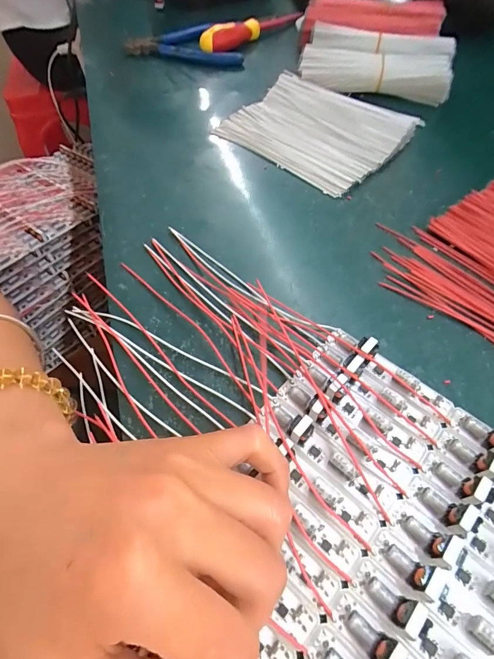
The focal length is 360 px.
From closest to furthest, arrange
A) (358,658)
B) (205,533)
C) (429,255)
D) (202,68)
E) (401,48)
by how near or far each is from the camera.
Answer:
(205,533)
(358,658)
(429,255)
(401,48)
(202,68)

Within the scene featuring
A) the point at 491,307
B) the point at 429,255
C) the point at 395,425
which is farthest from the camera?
the point at 429,255

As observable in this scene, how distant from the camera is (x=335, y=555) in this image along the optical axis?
156 millimetres

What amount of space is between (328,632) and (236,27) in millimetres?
559

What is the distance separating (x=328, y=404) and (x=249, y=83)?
0.367 metres

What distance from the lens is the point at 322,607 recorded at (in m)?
0.147

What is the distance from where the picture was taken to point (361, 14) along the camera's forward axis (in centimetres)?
43.5

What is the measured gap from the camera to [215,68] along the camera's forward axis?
16.85 inches

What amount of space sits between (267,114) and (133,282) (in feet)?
0.761

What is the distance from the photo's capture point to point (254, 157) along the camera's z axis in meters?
0.329

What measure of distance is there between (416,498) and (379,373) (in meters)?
0.065

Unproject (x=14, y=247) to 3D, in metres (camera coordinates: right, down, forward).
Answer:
(-0.280, -0.099, 0.436)

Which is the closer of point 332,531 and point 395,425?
point 332,531

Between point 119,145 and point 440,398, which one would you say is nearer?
point 440,398

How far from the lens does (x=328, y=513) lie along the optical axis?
0.165m

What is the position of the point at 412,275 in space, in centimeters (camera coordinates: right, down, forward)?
(11.2, -3.7, 24.5)

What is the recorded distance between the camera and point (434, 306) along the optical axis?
231 millimetres

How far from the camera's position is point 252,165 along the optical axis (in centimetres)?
32.0

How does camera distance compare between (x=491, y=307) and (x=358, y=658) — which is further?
(x=491, y=307)

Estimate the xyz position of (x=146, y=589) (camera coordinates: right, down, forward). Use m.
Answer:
(-0.025, 0.065, 0.090)

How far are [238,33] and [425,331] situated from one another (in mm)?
428

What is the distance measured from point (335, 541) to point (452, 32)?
0.501 meters

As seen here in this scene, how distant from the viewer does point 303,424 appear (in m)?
0.174
